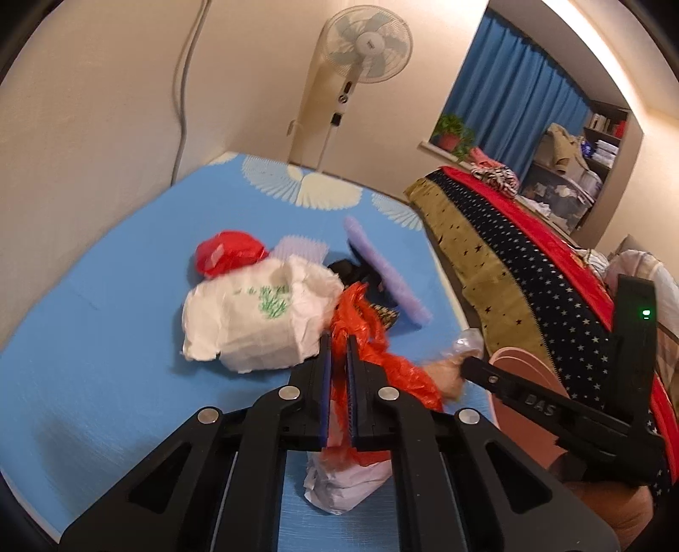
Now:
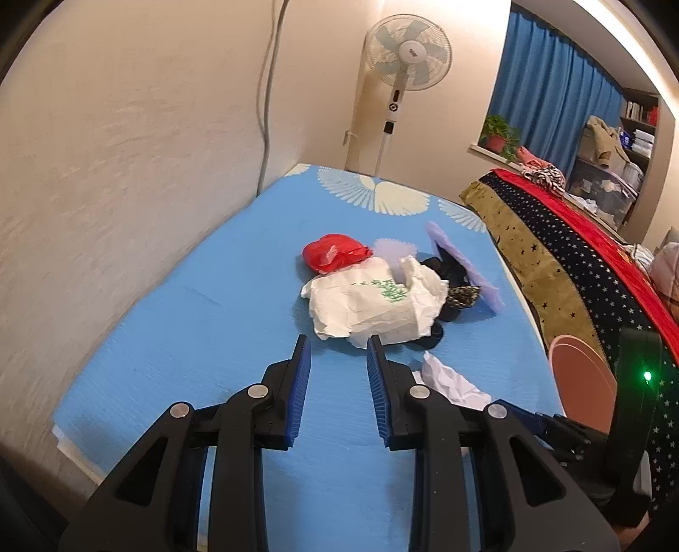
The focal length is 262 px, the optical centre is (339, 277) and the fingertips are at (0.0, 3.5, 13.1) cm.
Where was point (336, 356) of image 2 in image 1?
[210, 378]
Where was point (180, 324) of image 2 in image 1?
[64, 333]
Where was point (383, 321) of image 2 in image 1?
[255, 342]
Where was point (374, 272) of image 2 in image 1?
[264, 278]
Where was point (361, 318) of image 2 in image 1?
[231, 337]
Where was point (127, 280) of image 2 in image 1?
[21, 283]
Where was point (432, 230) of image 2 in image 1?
[349, 227]
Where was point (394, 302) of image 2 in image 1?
[270, 318]
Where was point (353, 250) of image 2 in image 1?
[243, 251]
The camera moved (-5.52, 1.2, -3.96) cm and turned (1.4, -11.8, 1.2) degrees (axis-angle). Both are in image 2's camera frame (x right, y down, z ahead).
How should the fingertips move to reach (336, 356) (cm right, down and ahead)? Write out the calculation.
In image 1: (210, 378)
Lens distortion: too large to triangulate
Depth by eye ≈ 21.8 cm
Right of the camera ≈ -0.3 cm
Down from the camera ≈ 6.8 cm
From the fingertips = (right, down, depth) − fingertips = (-0.3, 6.8, 21.8) − (0.0, 3.5, 13.1) = (-0.3, 3.3, 8.7) cm
Would closing now pinch that exact spot? no
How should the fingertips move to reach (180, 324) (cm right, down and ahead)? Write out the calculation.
In image 1: (64, 333)
Lens distortion: too large to triangulate
Depth by eye ≈ 19.9 cm
Right of the camera ≈ -14.1 cm
Down from the camera ≈ 4.2 cm
From the fingertips = (right, down, depth) − fingertips = (-14.1, 4.2, 19.9) − (0.0, 3.5, 13.1) = (-14.1, 0.7, 6.8) cm
Would closing now pinch that exact spot? no
